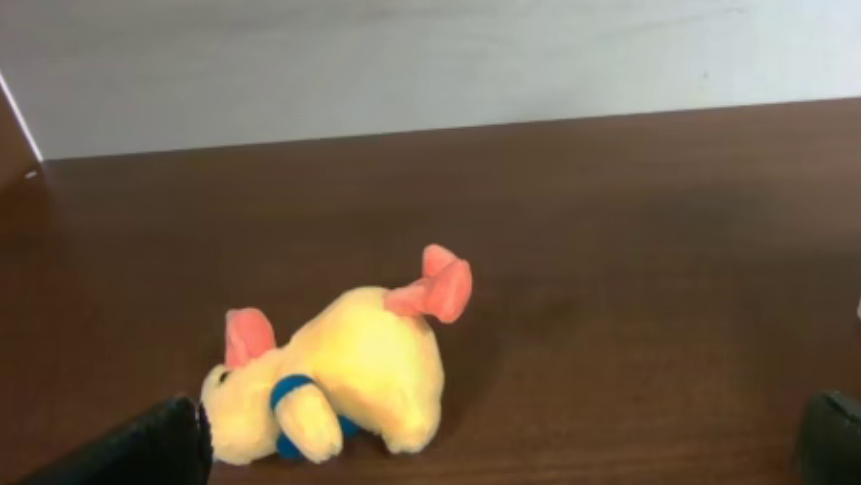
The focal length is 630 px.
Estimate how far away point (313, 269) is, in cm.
43.7
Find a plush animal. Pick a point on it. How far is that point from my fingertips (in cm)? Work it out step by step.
Where the fingertips would meet: pixel (501, 427), depth ≈ 9.5 cm
Plush animal: pixel (353, 378), depth ≈ 28.3 cm
Ahead = object depth - fingertip depth = 28.3 - 9.5 = 18.8 cm
Right of the fingertips ≈ -6.9 cm
Down from the fingertips ≈ 4.4 cm
Straight-line distance = √(ahead² + right² + down²) = √(18.8² + (-6.9)² + 4.4²) = 20.5 cm
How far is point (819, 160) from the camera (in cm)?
50.0
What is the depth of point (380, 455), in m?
0.29
